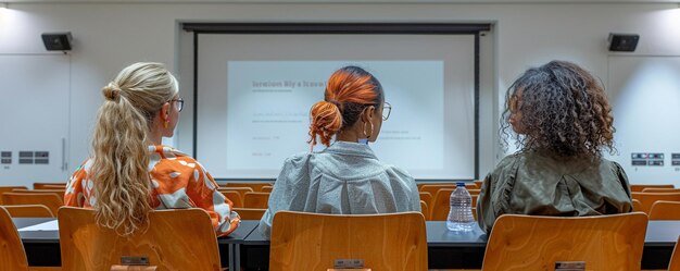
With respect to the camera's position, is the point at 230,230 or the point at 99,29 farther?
the point at 99,29

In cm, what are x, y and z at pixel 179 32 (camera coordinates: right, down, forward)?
(-207, -133, 662)

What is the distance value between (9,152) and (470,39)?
6116mm

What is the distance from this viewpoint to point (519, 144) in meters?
1.53

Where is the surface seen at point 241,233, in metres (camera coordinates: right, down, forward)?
(-0.28, 0.28, 1.46)

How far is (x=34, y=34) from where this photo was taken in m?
6.53

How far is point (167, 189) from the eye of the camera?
1.38 metres

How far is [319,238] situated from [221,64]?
18.8ft

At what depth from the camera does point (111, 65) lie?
6.51 meters

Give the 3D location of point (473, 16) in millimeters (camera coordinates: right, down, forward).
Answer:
(1666, -1482, 6426)

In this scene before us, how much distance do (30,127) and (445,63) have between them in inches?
212

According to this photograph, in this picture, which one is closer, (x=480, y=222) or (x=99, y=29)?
(x=480, y=222)

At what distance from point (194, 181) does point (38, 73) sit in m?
6.27

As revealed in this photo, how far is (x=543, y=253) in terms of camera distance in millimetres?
1240

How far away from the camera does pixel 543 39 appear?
6414 mm

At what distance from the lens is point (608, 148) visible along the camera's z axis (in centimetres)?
150

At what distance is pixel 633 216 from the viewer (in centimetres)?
121

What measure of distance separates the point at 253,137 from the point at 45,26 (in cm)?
297

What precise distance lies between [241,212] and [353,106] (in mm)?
768

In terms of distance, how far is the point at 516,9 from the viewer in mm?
6414
